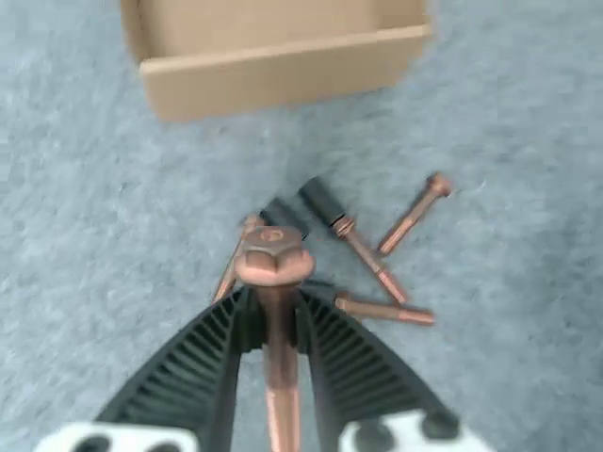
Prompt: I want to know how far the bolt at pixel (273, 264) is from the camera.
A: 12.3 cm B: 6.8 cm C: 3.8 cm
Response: A

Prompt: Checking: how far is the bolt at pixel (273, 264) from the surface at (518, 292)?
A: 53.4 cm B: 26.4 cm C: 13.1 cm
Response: B

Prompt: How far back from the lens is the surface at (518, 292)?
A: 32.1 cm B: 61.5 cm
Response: A

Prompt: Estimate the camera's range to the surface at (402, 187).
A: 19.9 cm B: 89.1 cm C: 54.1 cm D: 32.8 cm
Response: D

